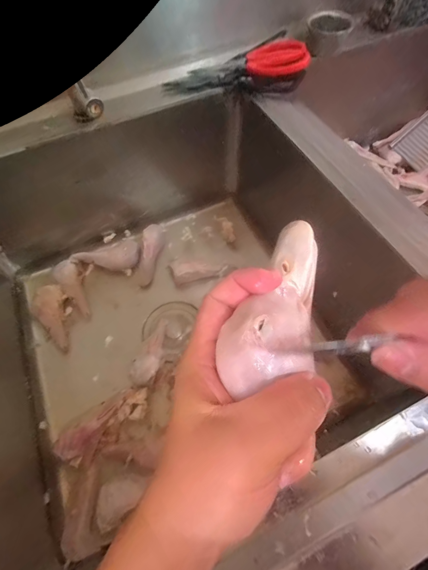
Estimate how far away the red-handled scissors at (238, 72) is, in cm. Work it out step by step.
Edges: (163, 84), (300, 81)
Actual size parallel to the image plane ≈ 21.7 cm
Apparent size = √((300 - 163)² + (84 - 81)²) = 137 px
Focal length ≈ 310 px
Depth = focal length · actual size / apparent size = 310 · 21.7 / 137 = 49.1 cm
